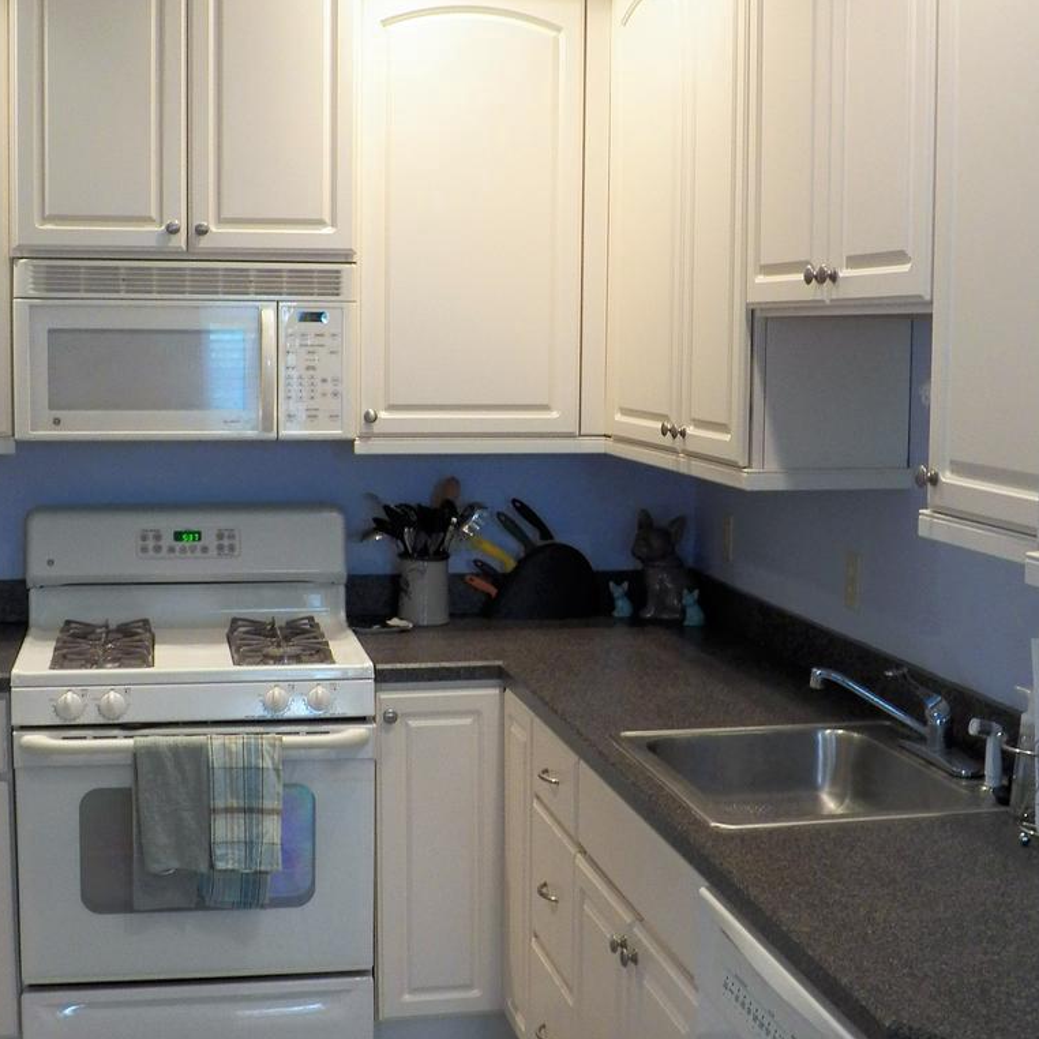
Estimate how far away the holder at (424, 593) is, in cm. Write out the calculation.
Edge pixels: (423, 559), (423, 628)
Actual size ≈ 16.6 cm
Size in the image = 628 - 559 = 69 px
Focal length ≈ 1700 px
Depth = focal length · actual size / size in the image = 1700 · 16.6 / 69 = 409.0 cm
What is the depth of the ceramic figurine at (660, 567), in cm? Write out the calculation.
Edge pixels: (649, 511), (654, 624)
Actual size ≈ 28.0 cm
Size in the image = √((654 - 649)² + (624 - 511)²) = 113 px
Depth = focal length · actual size / size in the image = 1700 · 28.0 / 113 = 421.2 cm
